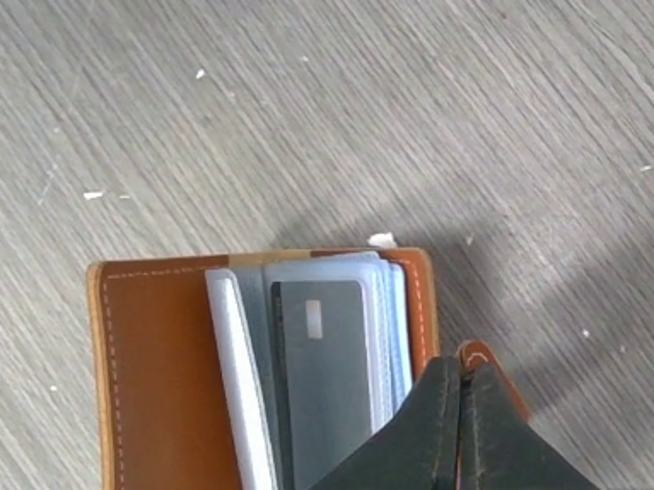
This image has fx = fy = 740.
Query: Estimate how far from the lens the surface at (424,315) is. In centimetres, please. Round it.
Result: around 18 cm
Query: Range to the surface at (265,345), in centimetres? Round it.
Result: around 20 cm
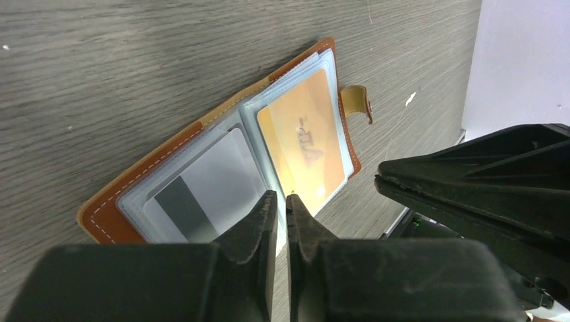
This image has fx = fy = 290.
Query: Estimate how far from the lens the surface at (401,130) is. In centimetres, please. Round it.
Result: around 32 cm
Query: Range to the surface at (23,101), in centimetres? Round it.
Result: around 8 cm
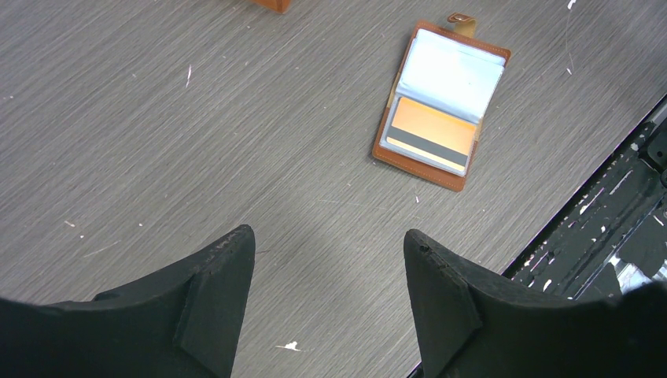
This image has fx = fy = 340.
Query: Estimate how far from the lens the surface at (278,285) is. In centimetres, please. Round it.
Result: around 33 cm
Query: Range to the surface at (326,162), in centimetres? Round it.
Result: around 35 cm
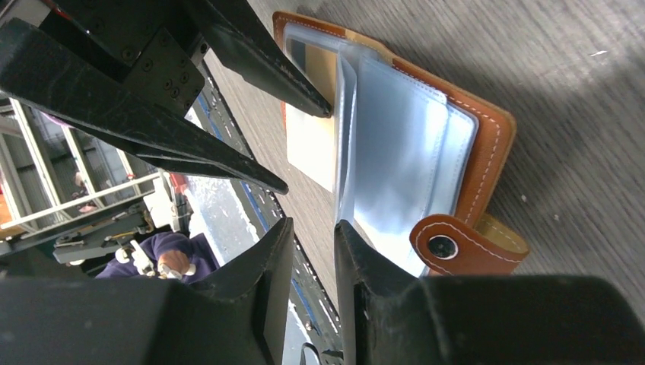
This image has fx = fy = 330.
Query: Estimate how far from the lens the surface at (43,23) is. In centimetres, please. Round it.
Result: around 12 cm
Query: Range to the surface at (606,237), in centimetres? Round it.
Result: around 10 cm
